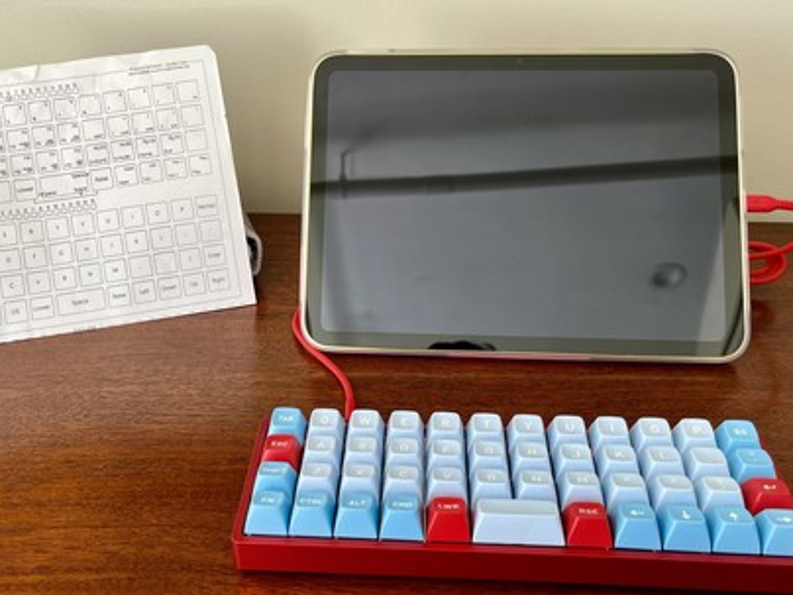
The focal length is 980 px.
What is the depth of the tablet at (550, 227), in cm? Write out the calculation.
Edge pixels: (301, 213), (747, 213)
Real size ≈ 29.5 cm
Size in the image = 747 - 301 = 446 px
Distance from the camera = focal length * real size / size in the image = 980 * 29.5 / 446 = 64.8 cm
